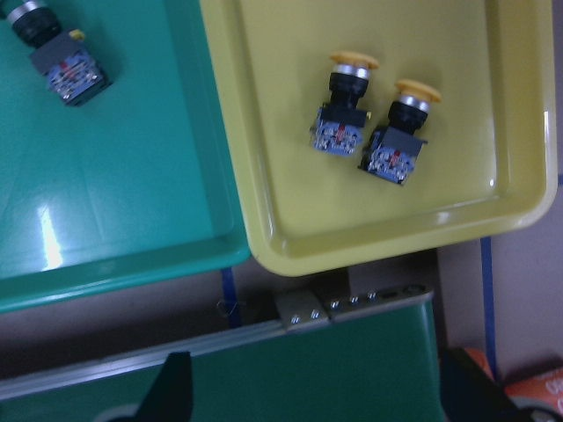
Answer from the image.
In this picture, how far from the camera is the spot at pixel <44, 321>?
33.1 cm
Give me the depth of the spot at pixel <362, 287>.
36.4 cm
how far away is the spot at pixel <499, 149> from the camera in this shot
35.5 cm
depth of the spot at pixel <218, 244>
32.7 cm
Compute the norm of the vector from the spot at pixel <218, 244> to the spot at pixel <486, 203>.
23.5 cm
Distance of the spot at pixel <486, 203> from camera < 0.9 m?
yes
